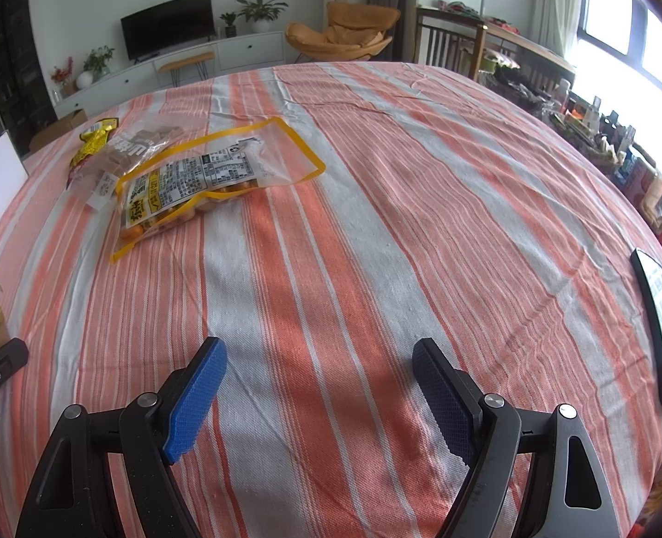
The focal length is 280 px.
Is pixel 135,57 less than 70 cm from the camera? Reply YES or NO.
NO
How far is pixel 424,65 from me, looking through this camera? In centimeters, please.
50.3 cm or so.
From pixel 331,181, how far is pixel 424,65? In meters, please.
Approximately 0.547 m.
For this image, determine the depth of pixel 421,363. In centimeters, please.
About 10.5 cm.
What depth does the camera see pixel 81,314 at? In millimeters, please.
Roughly 123 mm from the viewpoint.
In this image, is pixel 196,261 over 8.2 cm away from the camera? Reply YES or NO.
YES
